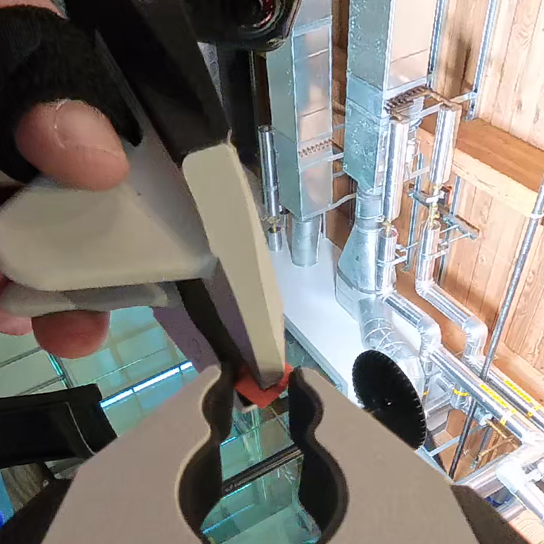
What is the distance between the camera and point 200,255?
5.39 inches

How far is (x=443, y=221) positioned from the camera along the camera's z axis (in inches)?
149.13

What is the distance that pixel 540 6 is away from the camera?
9.773ft

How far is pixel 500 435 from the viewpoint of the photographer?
375.9 centimetres

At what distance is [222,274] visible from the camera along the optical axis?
13.7 cm

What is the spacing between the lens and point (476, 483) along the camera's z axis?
10.186 feet
